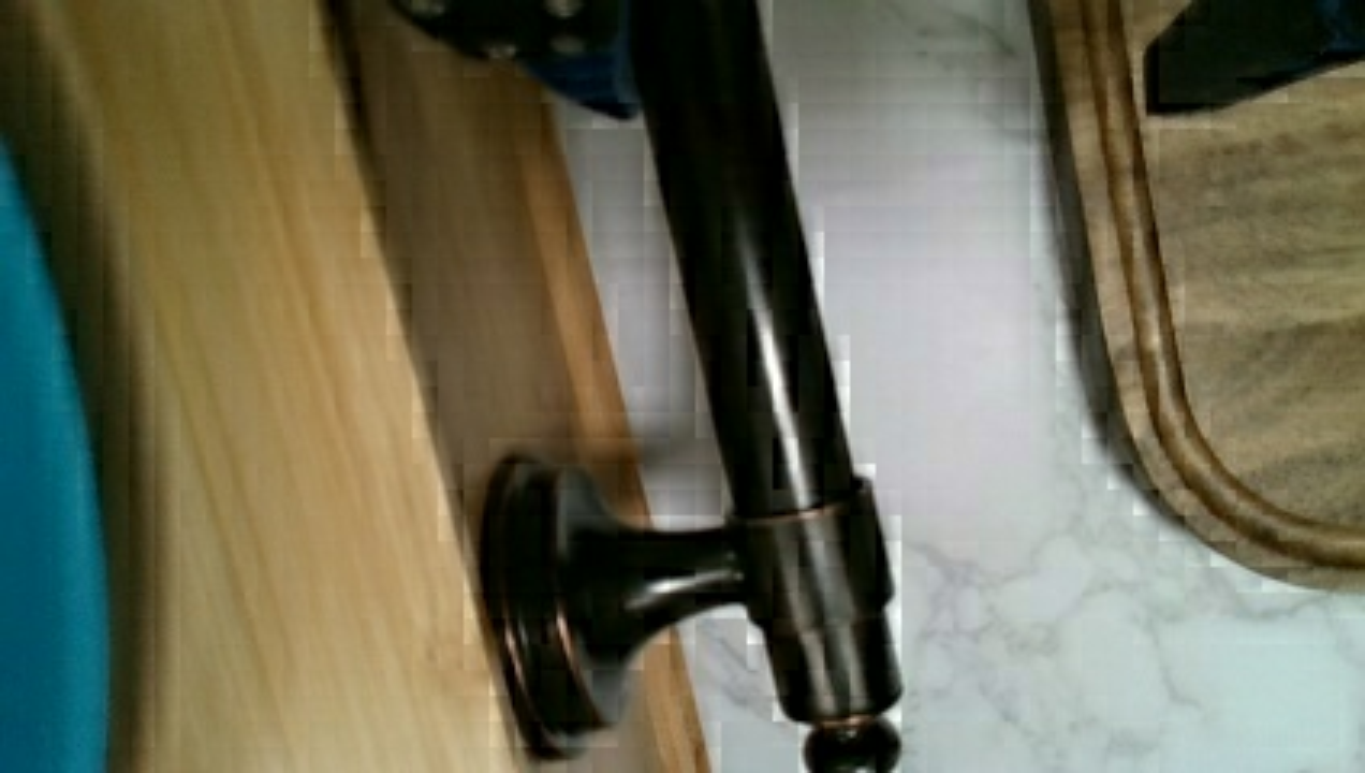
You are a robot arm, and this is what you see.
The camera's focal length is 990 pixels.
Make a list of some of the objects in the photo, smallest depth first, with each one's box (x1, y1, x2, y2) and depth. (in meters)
blue plastic object: [0, 145, 109, 773], 0.103 m
light wooden board: [0, 0, 644, 773], 0.121 m
wooden cutting board: [1033, 0, 1365, 589], 0.218 m

